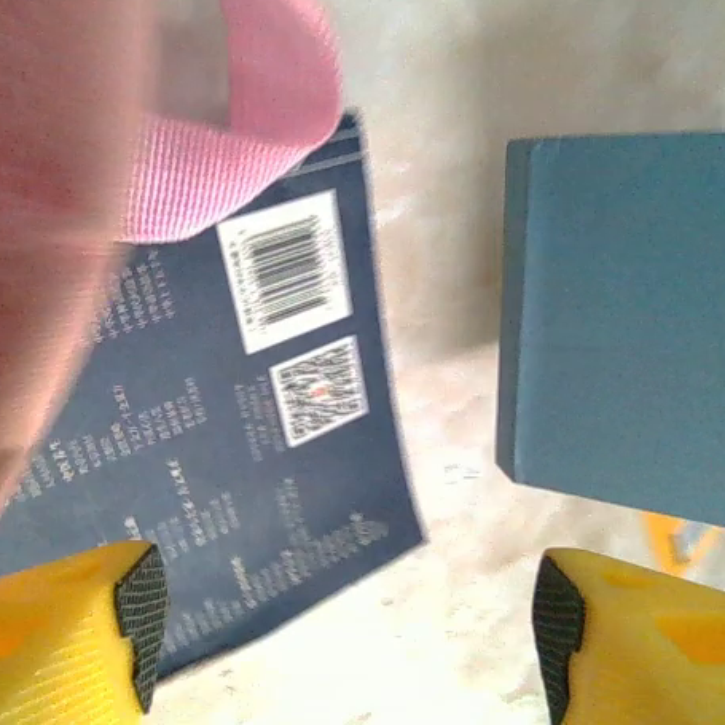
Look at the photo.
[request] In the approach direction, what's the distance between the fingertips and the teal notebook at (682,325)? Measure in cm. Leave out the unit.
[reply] 6.4
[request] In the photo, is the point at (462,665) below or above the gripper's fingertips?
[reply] below
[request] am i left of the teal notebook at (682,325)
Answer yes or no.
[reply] yes
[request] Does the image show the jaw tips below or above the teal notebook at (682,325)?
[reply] below
